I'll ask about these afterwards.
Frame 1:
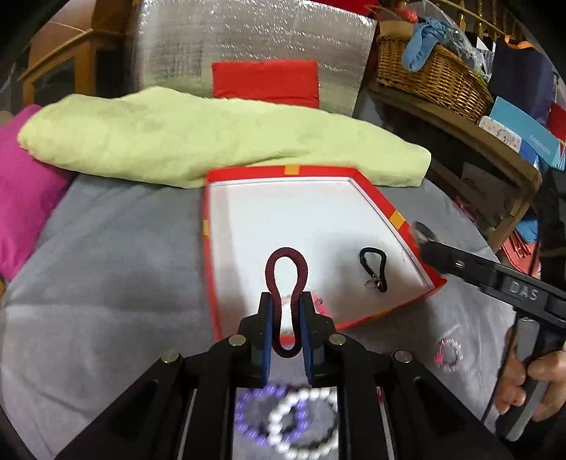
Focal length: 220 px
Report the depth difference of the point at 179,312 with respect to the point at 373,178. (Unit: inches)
-8.4 inches.
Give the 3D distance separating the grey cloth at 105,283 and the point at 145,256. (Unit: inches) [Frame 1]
2.4 inches.
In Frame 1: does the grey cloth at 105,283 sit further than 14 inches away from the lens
No.
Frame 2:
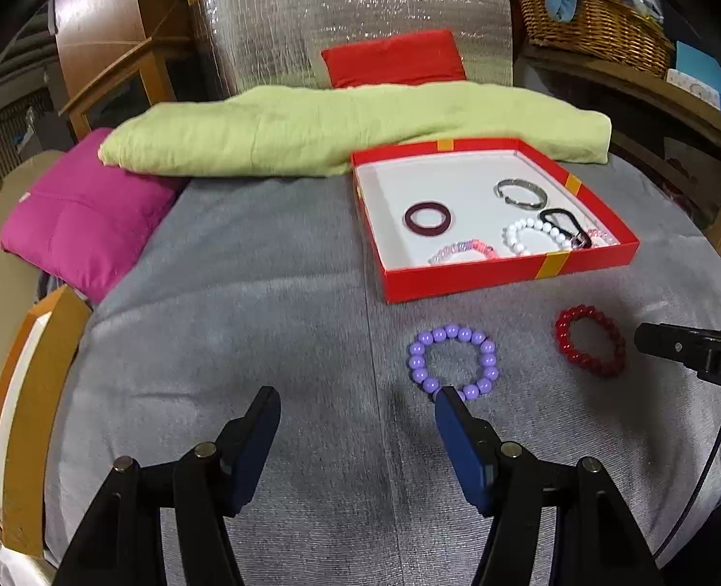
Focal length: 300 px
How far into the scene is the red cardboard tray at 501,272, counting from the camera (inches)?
7.9 inches.
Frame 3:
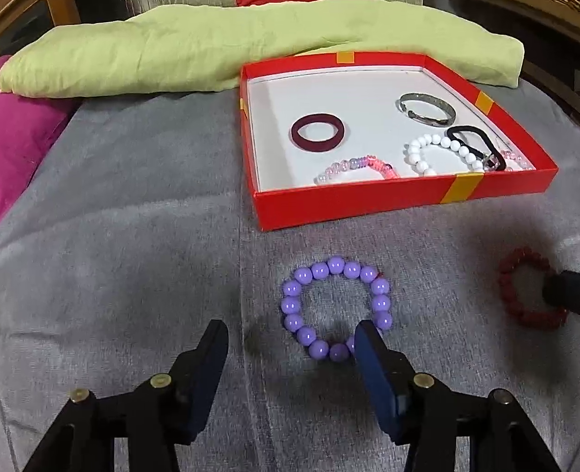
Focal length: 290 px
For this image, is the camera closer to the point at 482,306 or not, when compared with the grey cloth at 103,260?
Yes.
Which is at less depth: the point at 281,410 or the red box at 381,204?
The point at 281,410.
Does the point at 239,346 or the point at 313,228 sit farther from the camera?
The point at 313,228.
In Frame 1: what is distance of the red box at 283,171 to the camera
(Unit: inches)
13.6 inches.
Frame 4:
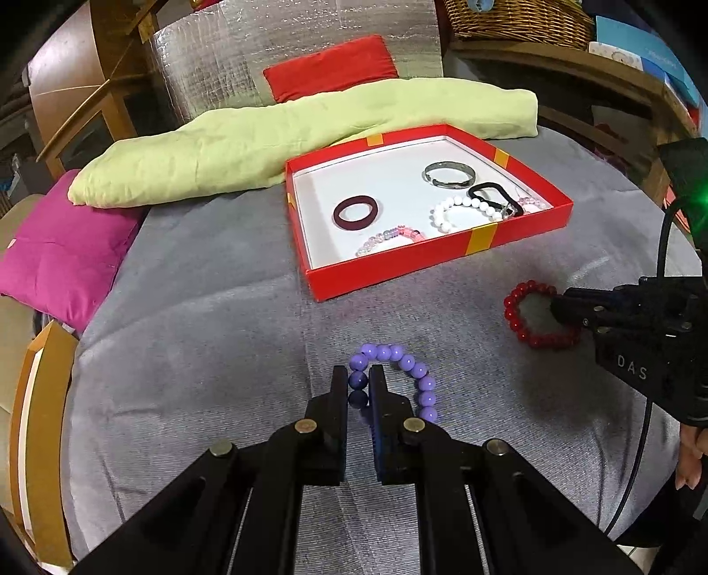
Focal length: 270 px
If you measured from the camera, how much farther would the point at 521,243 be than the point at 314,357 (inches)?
1.1 inches.
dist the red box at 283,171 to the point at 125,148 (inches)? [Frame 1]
10.2 inches.
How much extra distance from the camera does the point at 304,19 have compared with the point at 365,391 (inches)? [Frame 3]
7.8 inches.
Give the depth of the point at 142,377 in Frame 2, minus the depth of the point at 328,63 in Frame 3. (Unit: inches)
-5.0 inches.
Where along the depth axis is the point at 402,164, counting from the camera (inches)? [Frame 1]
15.7 inches.
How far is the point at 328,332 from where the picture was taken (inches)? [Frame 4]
7.4 inches.
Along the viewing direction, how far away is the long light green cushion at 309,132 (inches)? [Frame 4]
13.4 inches.
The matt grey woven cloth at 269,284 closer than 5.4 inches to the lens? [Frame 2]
No.
